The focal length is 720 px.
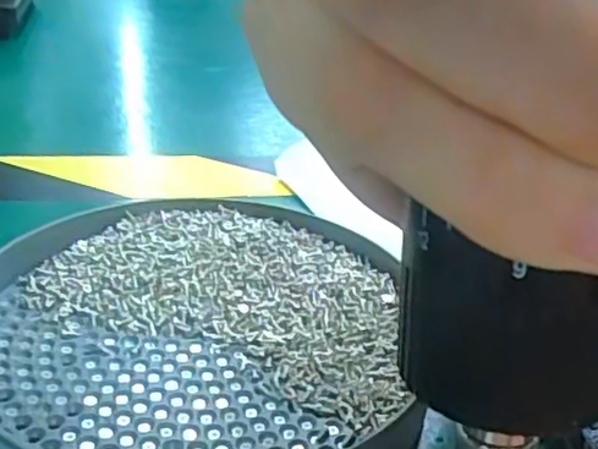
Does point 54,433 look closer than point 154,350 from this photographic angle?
Yes

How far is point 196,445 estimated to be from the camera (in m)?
0.152

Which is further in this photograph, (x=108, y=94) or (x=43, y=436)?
(x=108, y=94)

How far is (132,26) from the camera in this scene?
3.695ft

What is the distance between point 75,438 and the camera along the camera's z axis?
0.152 meters

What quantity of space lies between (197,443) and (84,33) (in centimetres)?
106.9

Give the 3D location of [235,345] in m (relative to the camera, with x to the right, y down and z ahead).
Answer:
(-0.016, 0.031, 0.181)

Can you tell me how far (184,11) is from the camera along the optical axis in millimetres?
1122

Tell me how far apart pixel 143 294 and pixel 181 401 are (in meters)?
0.040

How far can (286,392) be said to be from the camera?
0.549ft

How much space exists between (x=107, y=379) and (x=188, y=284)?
0.123 feet

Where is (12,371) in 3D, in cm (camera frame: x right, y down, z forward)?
(-6.5, 3.4, 16.8)

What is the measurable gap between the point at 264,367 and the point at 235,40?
105.2 cm

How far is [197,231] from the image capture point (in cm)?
21.4

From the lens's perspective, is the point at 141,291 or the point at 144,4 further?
the point at 144,4

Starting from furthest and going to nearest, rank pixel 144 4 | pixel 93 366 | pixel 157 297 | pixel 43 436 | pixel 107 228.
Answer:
pixel 144 4 > pixel 107 228 > pixel 157 297 > pixel 93 366 > pixel 43 436

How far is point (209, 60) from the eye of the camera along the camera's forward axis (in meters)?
1.185

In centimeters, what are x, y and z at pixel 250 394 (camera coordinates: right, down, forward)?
(-1.1, 4.0, 16.6)

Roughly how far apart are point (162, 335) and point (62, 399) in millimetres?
30

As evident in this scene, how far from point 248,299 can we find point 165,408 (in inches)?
1.67

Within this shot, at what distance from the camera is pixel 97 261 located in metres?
0.202

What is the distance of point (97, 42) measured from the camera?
3.733 ft

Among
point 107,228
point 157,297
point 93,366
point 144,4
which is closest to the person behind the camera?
point 93,366
